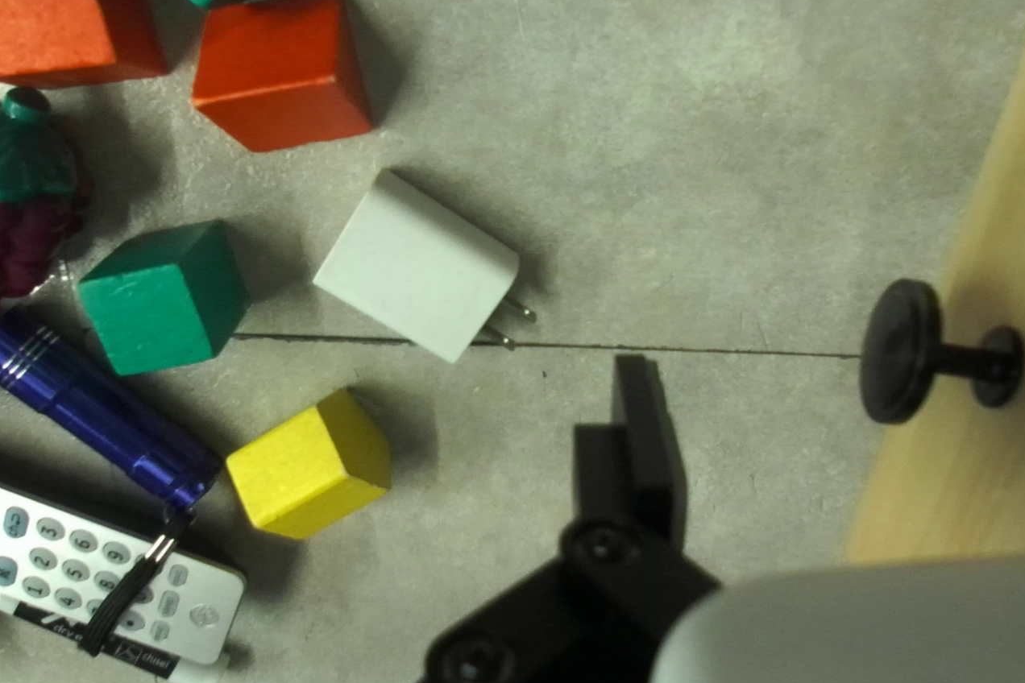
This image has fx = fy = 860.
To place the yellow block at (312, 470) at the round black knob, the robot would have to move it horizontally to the right in the image.
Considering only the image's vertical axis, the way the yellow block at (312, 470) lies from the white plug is down.
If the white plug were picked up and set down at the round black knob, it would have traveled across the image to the right.
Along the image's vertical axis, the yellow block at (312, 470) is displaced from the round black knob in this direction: down.
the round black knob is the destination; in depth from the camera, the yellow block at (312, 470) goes closer
